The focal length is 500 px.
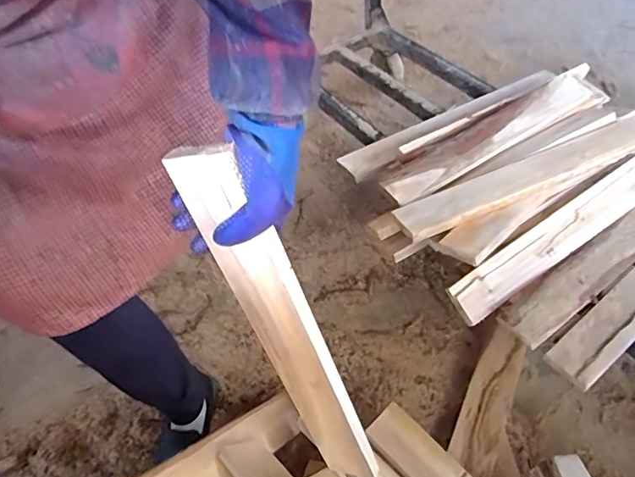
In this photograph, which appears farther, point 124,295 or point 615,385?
point 615,385

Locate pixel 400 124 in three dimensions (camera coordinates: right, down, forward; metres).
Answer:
(0.239, -0.327, 1.462)

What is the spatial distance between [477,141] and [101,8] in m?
0.666

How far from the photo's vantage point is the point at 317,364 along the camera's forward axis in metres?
0.558

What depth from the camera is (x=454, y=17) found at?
6.510 feet

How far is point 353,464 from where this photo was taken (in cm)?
68.3

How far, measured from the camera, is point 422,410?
892 mm

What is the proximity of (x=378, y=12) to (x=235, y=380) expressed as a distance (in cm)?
113.0

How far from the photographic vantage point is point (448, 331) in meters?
0.997

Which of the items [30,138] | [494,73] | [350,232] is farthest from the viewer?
[494,73]

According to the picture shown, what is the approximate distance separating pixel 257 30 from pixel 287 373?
38.4 centimetres

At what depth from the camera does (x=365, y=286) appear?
1085mm

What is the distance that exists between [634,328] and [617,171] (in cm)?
30.3

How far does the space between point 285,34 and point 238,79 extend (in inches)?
2.03

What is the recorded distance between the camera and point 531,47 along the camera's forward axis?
5.854 ft

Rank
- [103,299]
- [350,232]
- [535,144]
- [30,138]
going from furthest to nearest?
1. [350,232]
2. [535,144]
3. [103,299]
4. [30,138]

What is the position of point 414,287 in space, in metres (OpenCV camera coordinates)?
(0.209, 0.107, 1.075)

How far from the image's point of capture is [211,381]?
37.48 inches

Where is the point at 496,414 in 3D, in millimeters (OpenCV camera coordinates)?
(305, 300, 834)

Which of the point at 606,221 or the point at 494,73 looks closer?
the point at 606,221

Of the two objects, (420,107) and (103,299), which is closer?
(103,299)

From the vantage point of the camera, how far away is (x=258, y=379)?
95.1 centimetres

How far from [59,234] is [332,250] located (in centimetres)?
70.0
